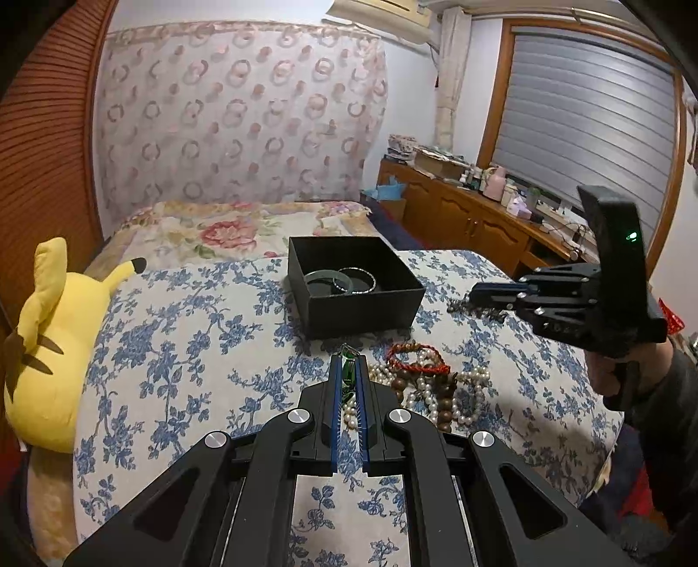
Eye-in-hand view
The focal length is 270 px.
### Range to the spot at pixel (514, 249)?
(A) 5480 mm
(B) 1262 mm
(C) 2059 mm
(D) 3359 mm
(B) 1262 mm

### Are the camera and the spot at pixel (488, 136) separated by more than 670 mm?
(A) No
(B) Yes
(B) Yes

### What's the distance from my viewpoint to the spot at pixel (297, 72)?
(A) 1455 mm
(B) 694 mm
(A) 1455 mm

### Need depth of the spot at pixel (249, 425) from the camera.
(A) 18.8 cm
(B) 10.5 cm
(A) 18.8 cm

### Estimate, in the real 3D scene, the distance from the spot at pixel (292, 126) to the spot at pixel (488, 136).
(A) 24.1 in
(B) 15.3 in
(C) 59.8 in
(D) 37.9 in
(C) 59.8 in

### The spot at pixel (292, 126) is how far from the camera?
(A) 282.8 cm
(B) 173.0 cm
(B) 173.0 cm

